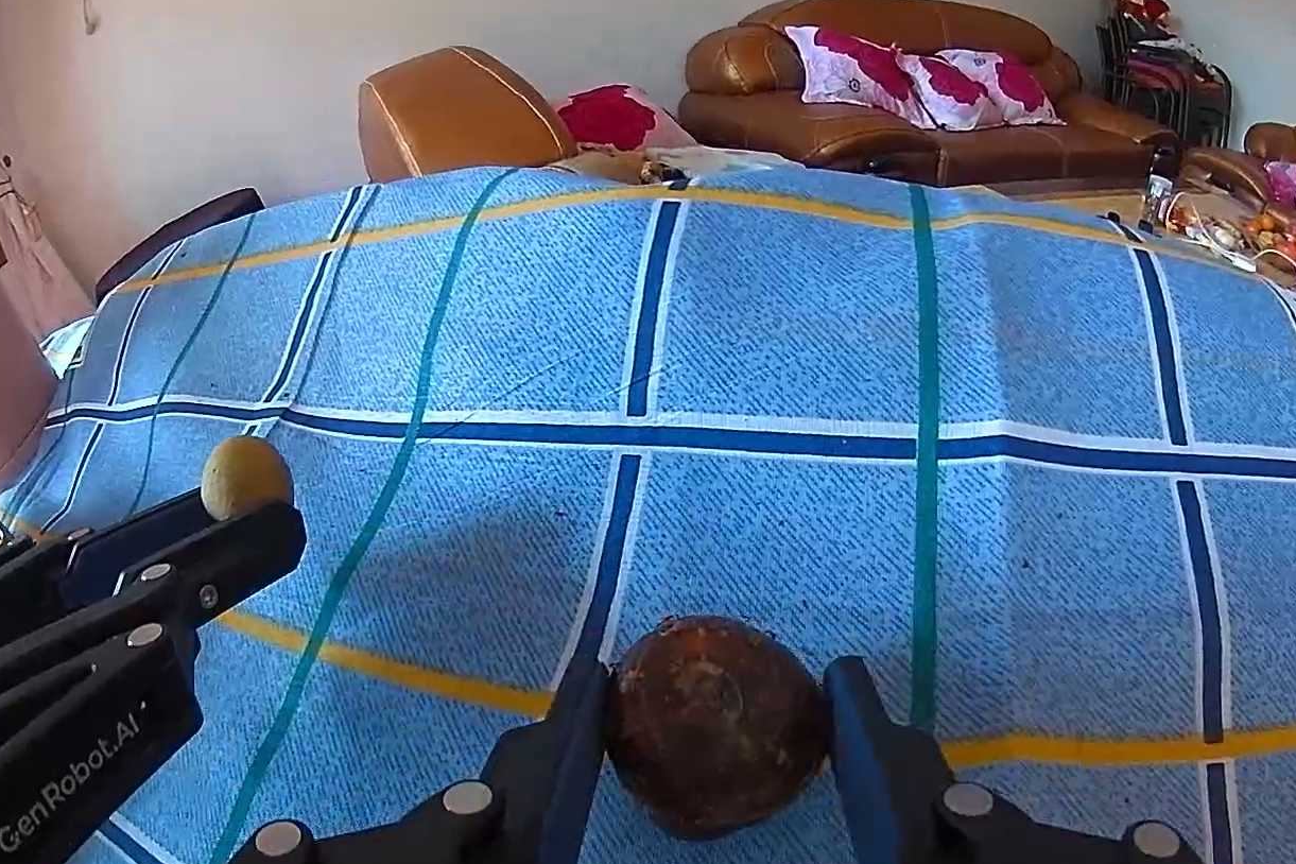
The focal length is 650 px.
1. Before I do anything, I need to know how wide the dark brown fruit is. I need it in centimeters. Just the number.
3.8
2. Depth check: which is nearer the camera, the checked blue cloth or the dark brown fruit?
dark brown fruit
